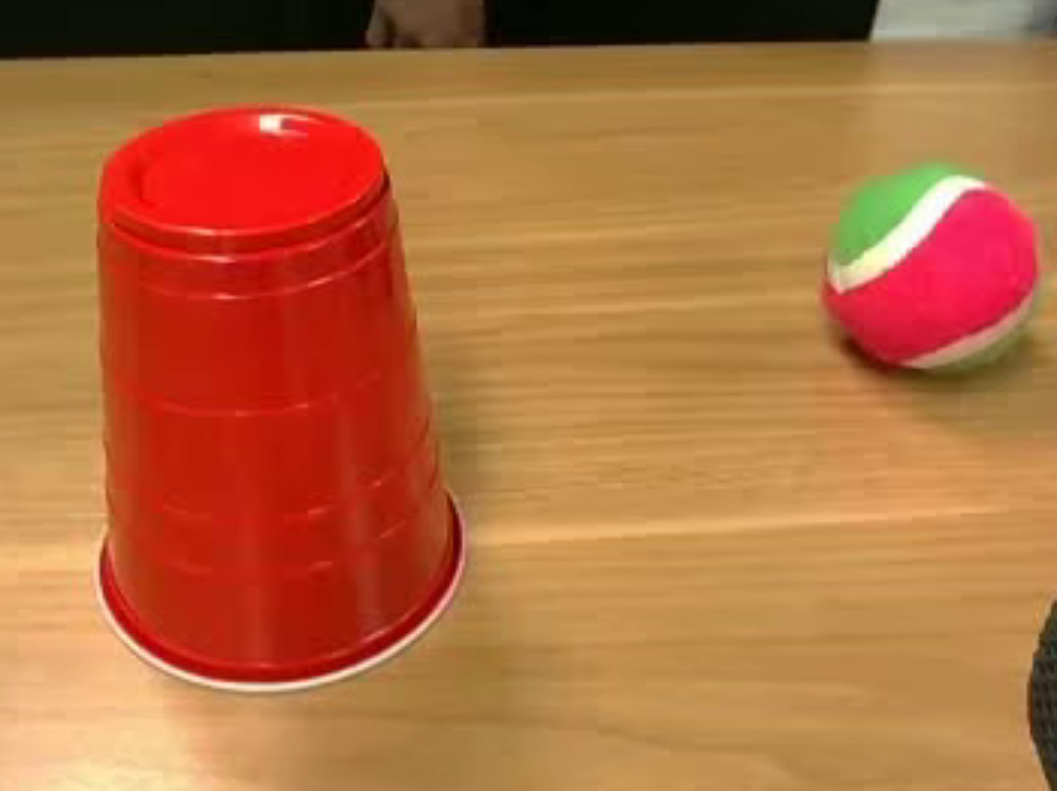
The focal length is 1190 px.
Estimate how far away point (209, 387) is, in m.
0.240
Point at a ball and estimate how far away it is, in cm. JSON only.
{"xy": [931, 258], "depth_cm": 34.8}
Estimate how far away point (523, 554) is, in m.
0.314
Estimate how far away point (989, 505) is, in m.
0.330
